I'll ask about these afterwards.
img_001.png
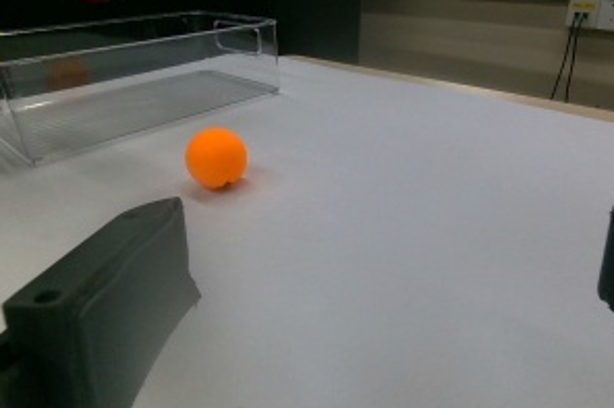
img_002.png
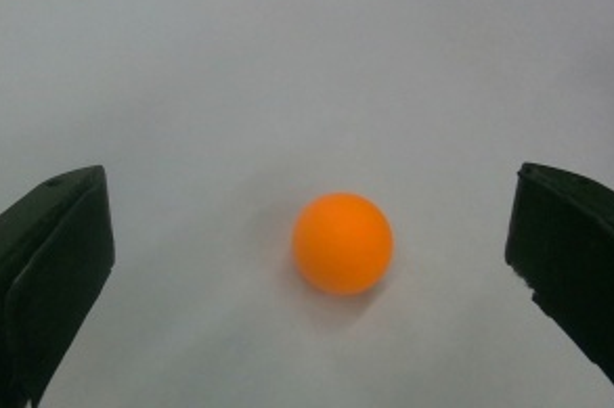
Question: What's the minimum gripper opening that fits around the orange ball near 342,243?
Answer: Roughly 1.5 inches.

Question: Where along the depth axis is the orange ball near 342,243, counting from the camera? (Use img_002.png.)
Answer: About 6.6 inches from the camera.

